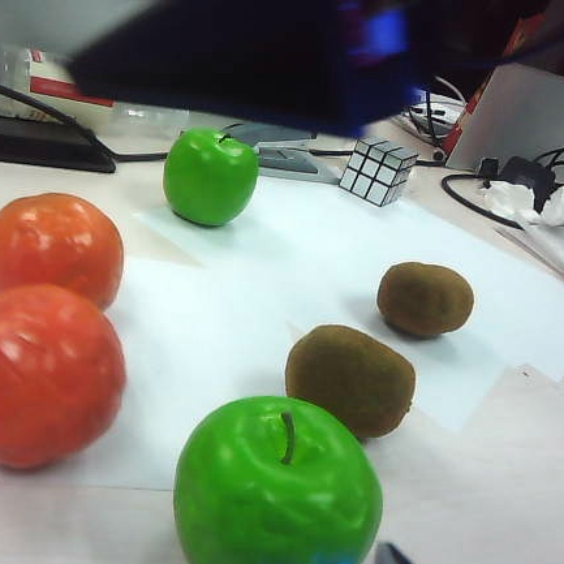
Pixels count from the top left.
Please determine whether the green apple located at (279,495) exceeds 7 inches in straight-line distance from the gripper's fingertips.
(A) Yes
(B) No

(B) No

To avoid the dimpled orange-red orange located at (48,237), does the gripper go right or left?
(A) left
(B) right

(B) right

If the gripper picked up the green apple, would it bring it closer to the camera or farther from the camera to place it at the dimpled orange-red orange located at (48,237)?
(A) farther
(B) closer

(A) farther

